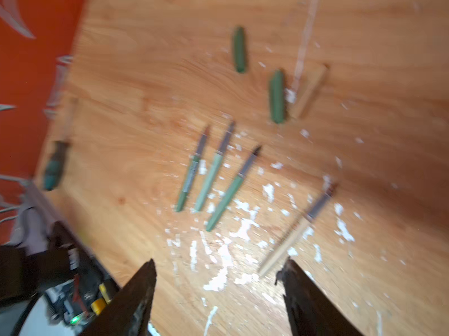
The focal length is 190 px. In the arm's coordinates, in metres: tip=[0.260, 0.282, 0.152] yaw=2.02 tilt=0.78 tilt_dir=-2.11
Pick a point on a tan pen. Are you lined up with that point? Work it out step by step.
Tan pen: pixel (297, 230)
Spot straight below the gripper: (278, 231)
Error right in the picture: about 0.020 m
Error up in the picture: about 0.003 m
Picture right, in the arm's axes = (cos(yaw), sin(yaw)) = (cos(2.02), sin(2.02)) = (-0.434, 0.901)
Picture up, in the arm's axes = (-sin(yaw), cos(yaw)) = (-0.901, -0.434)
Move = error right * picture right + error up * picture up = 0.020 * (-0.434, 0.901) + 0.003 * (-0.901, -0.434) = (-0.011, 0.017) m
New position = tip + move = (0.260, 0.282) + (-0.011, 0.017) = (0.249, 0.299) m
Length of the move = sqrt((-0.011)^2 + 0.017^2) = 0.02025 m
Lined up (within 0.02 m)? 0.02025 >= 0.02, so no
